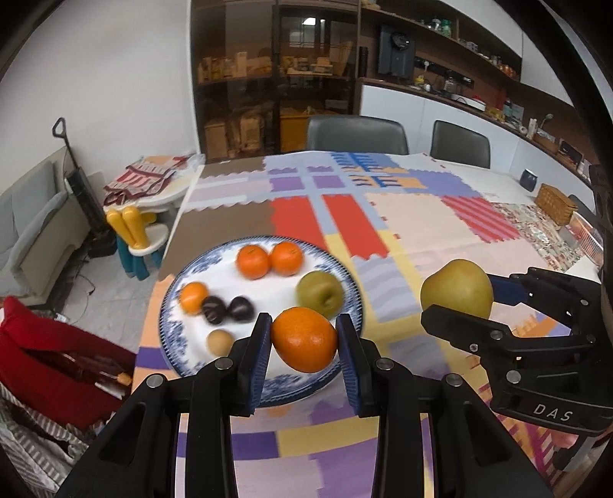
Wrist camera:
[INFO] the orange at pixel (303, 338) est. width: 3.5 cm.
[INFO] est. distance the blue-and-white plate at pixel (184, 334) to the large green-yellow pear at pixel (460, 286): 24.1 cm.
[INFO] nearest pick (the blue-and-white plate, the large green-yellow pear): The large green-yellow pear.
